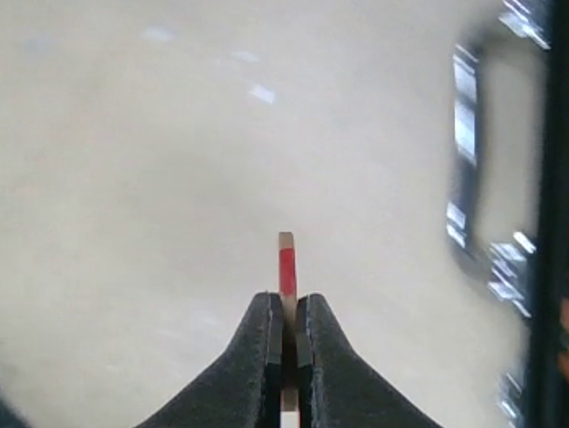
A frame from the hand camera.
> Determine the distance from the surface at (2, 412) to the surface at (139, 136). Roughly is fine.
about 181 millimeters
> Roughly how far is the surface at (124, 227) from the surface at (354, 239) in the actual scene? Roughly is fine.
about 128 millimeters
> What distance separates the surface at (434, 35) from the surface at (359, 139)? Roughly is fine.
about 57 millimeters
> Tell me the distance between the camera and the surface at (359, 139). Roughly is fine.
about 332 millimeters
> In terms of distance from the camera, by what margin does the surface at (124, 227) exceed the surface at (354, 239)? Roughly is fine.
about 50 millimeters
